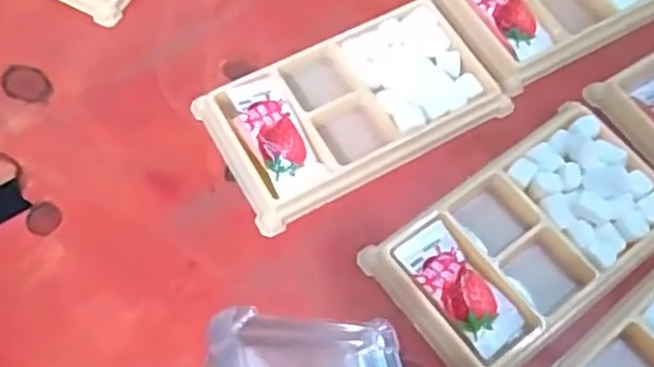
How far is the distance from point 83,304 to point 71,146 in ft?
0.257

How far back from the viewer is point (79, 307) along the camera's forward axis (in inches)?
11.67

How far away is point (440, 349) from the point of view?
11.25 inches

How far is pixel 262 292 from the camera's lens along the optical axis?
0.977 ft

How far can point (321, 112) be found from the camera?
0.329 metres

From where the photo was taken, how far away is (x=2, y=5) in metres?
0.369

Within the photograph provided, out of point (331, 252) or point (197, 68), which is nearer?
point (331, 252)

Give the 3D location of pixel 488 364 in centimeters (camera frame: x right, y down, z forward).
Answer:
(6.4, 7.3, 27.6)

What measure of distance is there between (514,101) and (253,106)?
131 millimetres

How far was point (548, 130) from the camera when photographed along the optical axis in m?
0.327

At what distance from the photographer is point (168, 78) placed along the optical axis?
1.143ft

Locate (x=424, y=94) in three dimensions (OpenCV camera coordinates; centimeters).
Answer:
(4.7, -4.3, 33.4)

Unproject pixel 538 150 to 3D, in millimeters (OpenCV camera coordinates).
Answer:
(99, -16, 321)

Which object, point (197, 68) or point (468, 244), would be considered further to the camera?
point (197, 68)

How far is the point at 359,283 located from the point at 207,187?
0.274 ft

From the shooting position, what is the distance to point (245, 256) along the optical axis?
30.6cm

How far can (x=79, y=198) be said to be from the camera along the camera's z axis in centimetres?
31.9

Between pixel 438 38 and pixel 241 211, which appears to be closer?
pixel 241 211

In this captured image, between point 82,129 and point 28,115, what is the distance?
28 mm

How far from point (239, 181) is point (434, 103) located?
0.327 ft

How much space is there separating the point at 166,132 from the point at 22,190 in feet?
0.227
